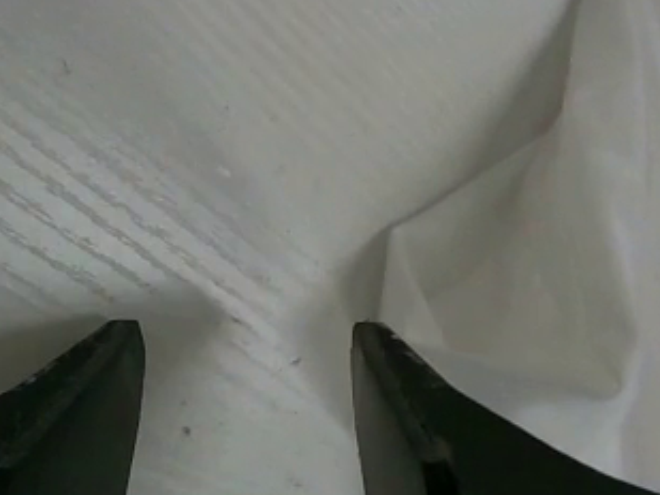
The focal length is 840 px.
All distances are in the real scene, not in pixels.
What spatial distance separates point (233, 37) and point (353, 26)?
31 mm

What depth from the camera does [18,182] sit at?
138 mm

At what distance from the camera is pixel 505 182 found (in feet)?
0.71

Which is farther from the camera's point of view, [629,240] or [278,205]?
[629,240]

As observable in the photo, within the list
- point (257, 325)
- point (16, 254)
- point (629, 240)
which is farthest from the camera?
point (629, 240)

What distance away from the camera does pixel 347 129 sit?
7.23 inches

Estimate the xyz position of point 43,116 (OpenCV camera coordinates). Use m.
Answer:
(-0.049, -0.023, 0.140)

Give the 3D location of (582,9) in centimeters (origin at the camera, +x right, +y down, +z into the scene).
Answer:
(6.9, -6.6, 23.4)

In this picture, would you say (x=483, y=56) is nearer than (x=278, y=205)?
No

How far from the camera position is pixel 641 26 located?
253 mm

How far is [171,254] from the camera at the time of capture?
158 millimetres

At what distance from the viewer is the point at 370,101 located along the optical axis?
0.19m

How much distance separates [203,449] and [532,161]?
11.7 centimetres

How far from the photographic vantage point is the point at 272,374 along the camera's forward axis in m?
0.17

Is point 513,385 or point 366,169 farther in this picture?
point 513,385

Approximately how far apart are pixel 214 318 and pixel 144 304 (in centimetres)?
1.6

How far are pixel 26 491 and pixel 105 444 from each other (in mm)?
40

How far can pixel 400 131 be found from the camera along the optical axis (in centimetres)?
19.4

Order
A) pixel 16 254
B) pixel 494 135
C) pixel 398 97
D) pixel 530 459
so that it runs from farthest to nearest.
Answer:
pixel 494 135, pixel 398 97, pixel 16 254, pixel 530 459

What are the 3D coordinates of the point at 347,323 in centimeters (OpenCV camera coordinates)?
(0.4, 1.7, 18.7)

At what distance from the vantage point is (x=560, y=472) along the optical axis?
0.08m

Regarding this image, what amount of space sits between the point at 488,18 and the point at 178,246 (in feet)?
0.34
